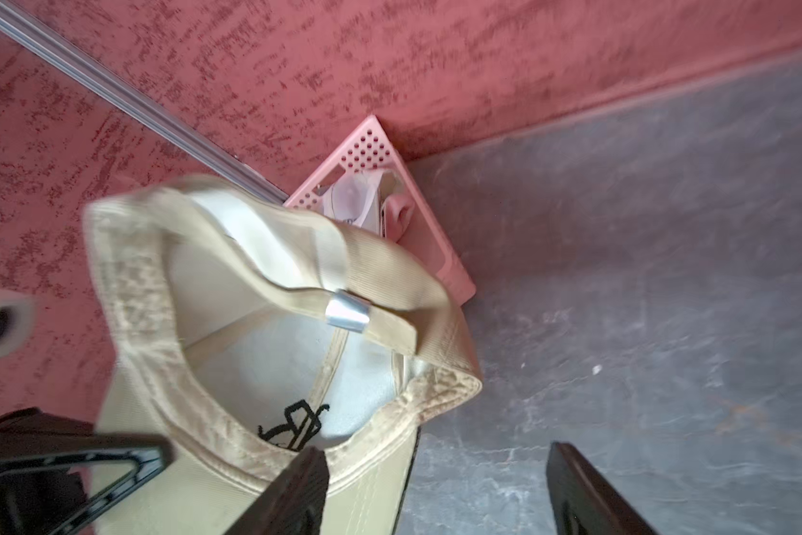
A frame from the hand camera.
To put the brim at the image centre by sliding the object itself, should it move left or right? right
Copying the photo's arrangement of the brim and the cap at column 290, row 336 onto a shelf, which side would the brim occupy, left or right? left
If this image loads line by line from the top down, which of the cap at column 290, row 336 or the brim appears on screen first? the cap
